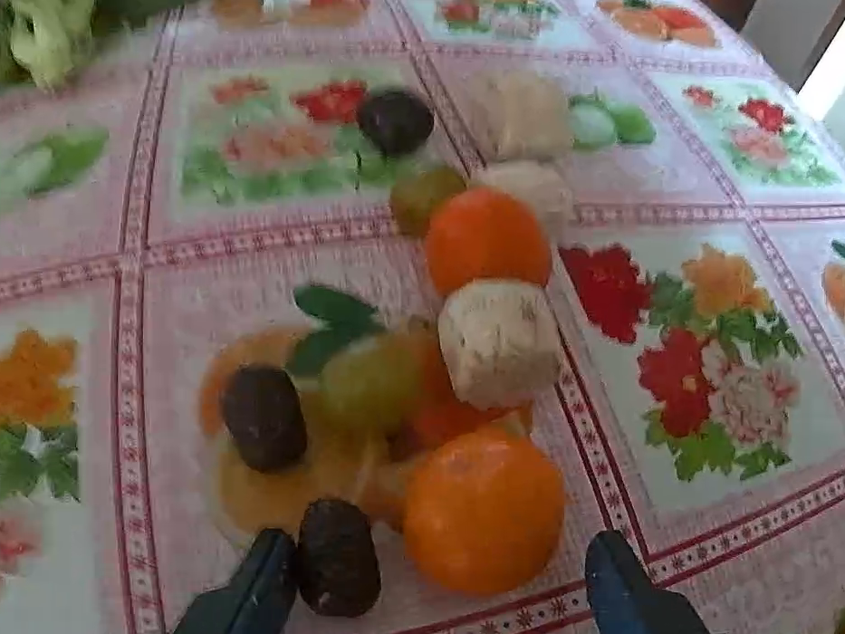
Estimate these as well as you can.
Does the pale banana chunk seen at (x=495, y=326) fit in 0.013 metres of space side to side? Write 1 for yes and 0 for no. 0
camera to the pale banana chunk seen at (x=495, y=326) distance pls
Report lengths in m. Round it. 0.13
